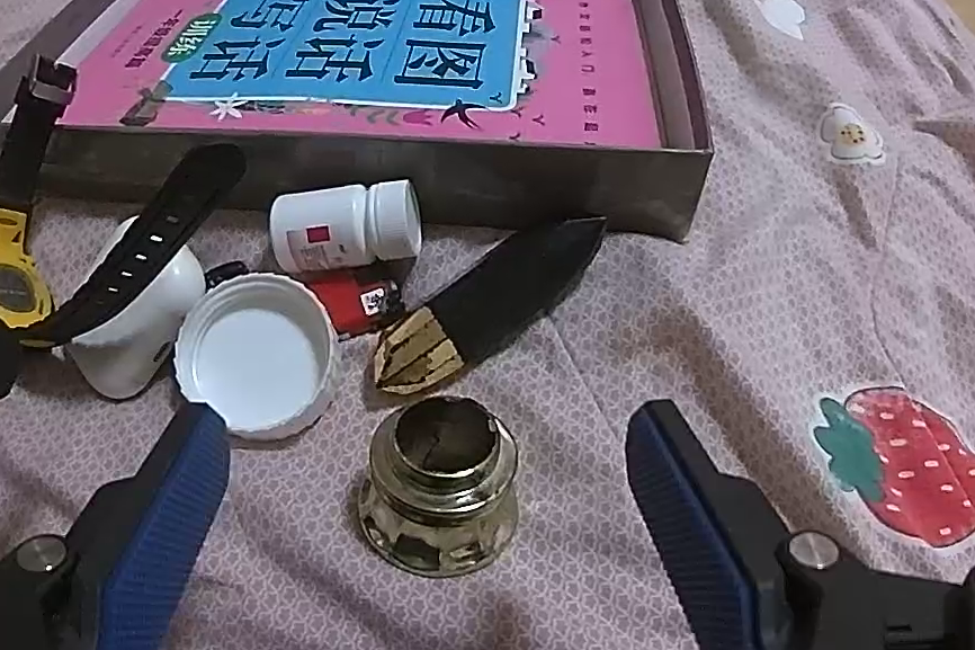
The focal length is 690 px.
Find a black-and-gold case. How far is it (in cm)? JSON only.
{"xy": [493, 304], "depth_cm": 20.8}
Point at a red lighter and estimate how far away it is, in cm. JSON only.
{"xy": [356, 304], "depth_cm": 22.4}
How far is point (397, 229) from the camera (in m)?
0.217
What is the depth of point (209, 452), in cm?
11.0
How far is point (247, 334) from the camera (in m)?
0.210
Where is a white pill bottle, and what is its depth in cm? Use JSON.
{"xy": [345, 225], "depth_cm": 21.8}
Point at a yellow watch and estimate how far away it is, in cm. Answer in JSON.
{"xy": [3, 285], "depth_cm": 21.7}
